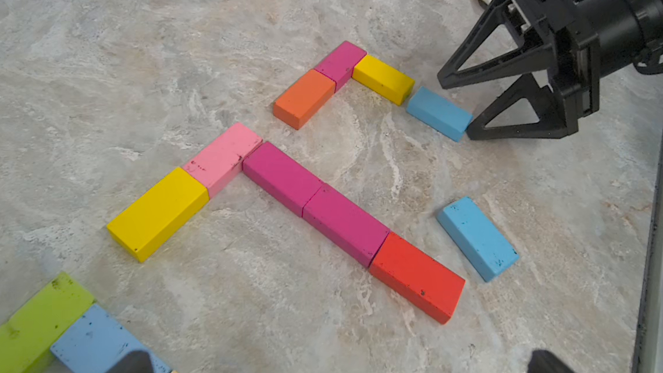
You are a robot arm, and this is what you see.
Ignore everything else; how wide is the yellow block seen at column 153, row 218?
Approximately 0.03m
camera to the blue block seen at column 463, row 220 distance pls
Approximately 0.30m
